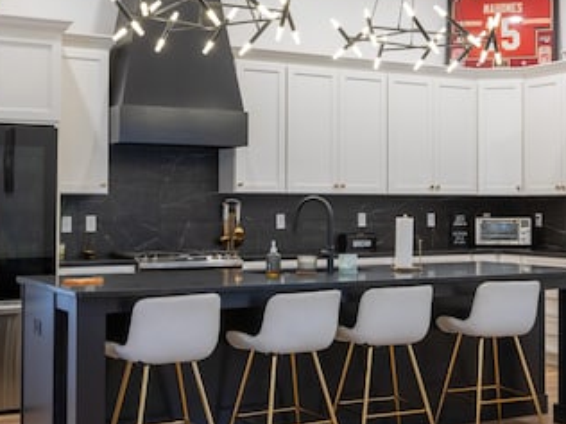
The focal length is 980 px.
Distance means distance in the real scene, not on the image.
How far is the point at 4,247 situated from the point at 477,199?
4.27m

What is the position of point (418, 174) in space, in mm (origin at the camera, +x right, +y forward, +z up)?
(1113, 8035, 309)

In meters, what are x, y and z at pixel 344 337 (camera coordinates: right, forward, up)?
(0.31, 4.93, -0.63)

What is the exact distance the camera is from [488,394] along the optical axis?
5769mm

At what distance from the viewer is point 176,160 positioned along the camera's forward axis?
24.5ft

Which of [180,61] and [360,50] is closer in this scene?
[180,61]

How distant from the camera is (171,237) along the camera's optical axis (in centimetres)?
746

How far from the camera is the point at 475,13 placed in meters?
8.37

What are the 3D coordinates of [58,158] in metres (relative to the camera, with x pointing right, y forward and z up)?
(-1.42, 6.42, 0.34)

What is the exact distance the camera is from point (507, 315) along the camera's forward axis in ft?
17.0

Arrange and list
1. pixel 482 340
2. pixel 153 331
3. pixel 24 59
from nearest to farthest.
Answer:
pixel 153 331
pixel 482 340
pixel 24 59

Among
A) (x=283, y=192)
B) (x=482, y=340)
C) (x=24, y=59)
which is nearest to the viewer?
(x=482, y=340)

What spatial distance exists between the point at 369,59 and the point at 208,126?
1.71 meters

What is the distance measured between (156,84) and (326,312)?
2.72m

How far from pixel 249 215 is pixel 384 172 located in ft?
3.73

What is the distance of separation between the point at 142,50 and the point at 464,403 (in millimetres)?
3193

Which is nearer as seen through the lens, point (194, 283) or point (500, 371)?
point (194, 283)

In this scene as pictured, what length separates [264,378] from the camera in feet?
16.9

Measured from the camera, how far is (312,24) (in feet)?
26.2

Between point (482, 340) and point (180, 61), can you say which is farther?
point (180, 61)

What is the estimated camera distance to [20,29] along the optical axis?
632 cm

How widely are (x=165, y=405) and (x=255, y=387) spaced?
0.48 metres

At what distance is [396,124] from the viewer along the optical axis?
7.96 metres
